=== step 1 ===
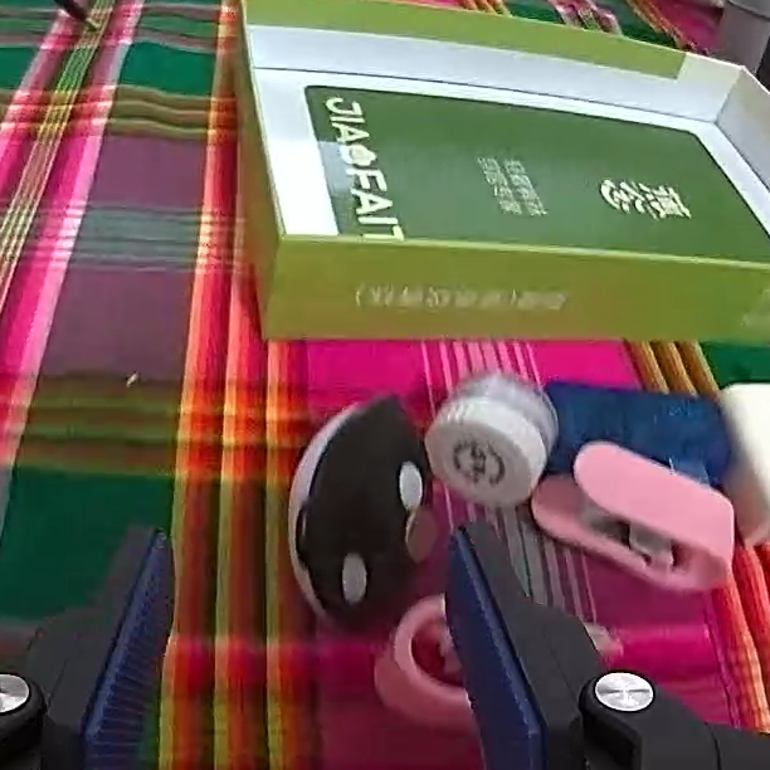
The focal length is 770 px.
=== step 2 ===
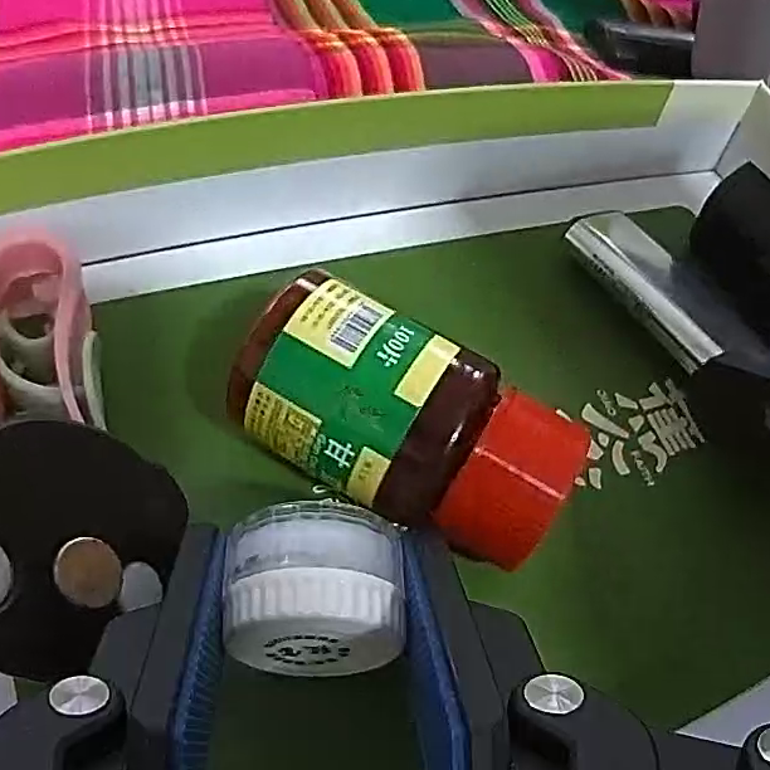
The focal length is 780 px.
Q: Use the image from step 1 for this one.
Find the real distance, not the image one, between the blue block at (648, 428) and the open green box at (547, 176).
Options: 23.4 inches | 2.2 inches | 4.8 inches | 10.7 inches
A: 4.8 inches
